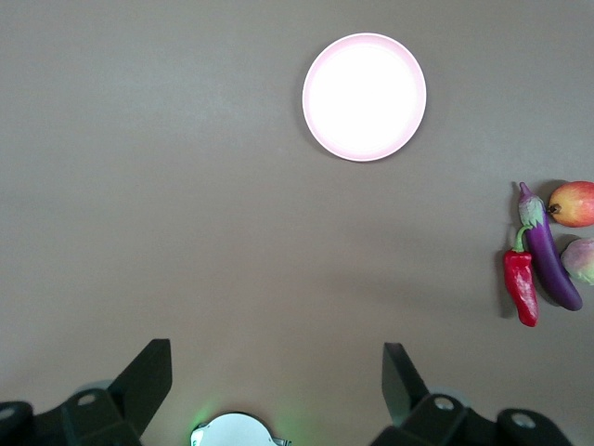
Q1. I'm curious how wide the pink plate at <364, 96> is. Measure in cm.
A1. 20.0

